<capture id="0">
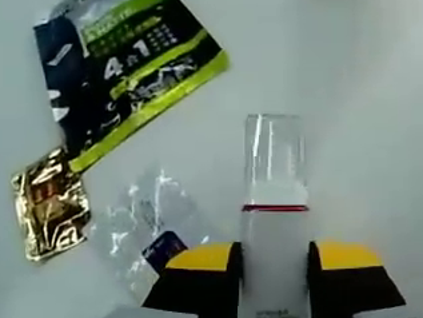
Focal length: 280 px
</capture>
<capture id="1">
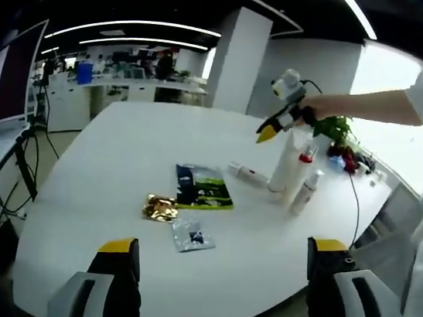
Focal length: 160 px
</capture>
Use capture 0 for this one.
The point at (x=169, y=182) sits 5.9in from the camera.
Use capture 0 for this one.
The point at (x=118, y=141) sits 6.3in from the camera.
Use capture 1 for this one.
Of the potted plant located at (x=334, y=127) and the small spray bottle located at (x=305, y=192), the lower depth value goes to the small spray bottle.
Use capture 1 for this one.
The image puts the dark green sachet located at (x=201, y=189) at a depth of 14.1in.
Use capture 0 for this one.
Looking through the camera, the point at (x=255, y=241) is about 4.3in away.
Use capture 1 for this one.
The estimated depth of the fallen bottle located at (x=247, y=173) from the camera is 16.5in.
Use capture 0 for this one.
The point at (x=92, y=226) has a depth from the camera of 6.0in.
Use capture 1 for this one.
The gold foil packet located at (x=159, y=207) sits 11.2in from the camera.
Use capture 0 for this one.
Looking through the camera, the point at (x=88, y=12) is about 7.4in away.
